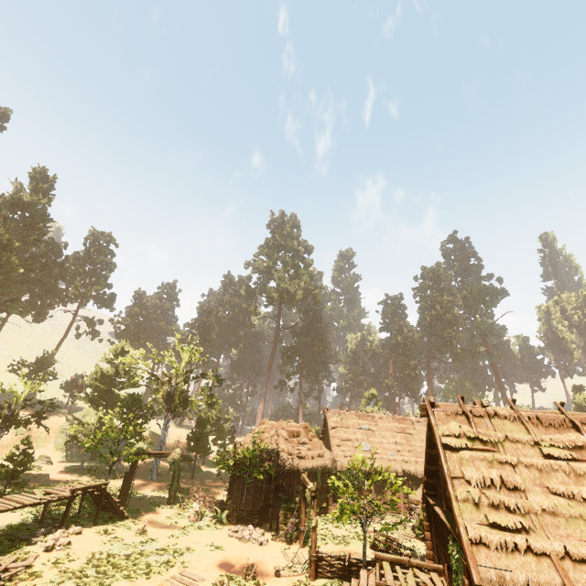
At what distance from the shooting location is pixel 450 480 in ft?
32.7

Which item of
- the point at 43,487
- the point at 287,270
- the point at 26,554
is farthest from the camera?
the point at 287,270

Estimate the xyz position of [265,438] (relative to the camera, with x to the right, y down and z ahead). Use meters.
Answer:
(-2.24, 12.05, 24.33)

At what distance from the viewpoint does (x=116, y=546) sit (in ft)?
48.1

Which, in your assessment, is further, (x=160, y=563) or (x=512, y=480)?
(x=160, y=563)

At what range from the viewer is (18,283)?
4112cm

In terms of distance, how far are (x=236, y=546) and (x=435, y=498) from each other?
10994 mm

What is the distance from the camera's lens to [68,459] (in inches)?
1328

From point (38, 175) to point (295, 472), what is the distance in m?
53.6

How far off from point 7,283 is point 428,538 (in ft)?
190

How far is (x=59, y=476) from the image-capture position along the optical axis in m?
26.6

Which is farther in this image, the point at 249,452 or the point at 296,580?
the point at 249,452

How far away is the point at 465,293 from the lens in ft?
216

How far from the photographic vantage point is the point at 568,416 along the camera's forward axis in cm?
1148

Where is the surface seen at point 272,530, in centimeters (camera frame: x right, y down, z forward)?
(-133, 1536, 1894)

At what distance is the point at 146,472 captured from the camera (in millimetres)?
30672

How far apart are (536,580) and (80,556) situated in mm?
17452

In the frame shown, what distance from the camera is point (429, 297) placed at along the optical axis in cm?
6619

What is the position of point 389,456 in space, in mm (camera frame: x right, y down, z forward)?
(8752, 14808, 26547)

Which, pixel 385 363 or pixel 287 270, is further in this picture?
pixel 385 363

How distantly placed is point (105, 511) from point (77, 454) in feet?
72.9

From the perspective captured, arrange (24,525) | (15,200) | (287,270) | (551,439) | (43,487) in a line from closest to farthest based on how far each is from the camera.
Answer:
(551,439) → (24,525) → (43,487) → (15,200) → (287,270)

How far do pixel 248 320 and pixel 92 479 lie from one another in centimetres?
4586
